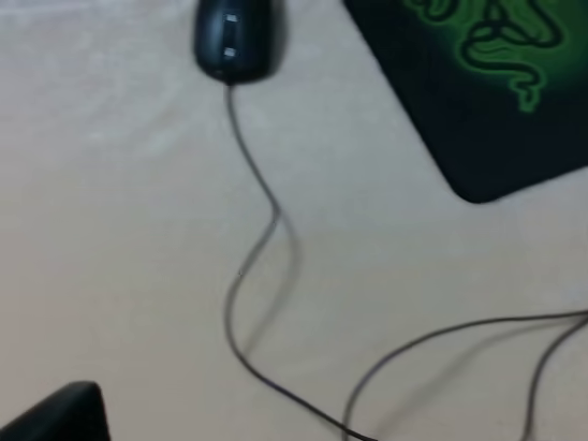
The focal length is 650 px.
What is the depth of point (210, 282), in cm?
40.8
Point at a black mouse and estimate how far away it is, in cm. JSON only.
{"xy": [234, 43], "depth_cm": 47.4}
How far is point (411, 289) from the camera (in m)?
0.409
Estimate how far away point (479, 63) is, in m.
0.496
